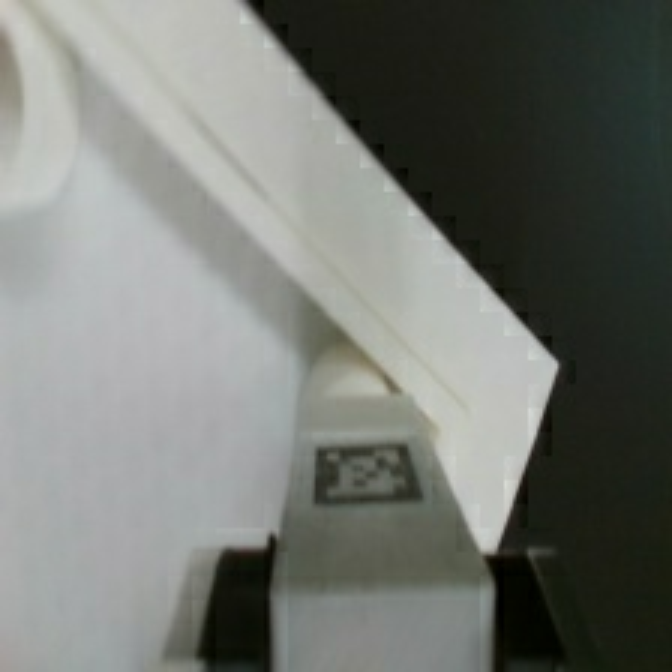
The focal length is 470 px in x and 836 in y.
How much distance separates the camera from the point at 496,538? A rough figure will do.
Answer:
roughly 15 cm
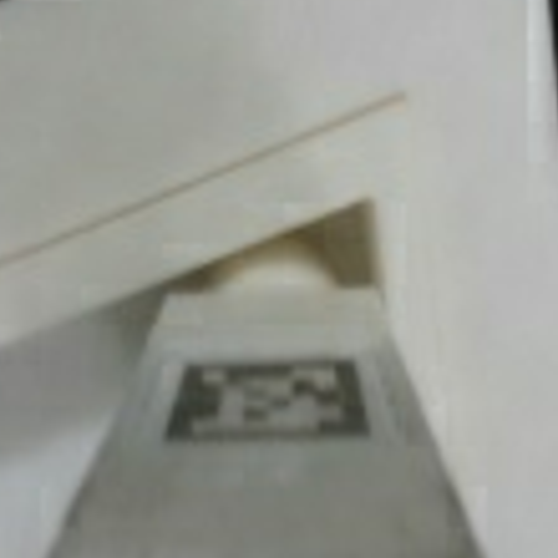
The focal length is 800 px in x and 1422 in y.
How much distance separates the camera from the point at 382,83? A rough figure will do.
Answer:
roughly 11 cm
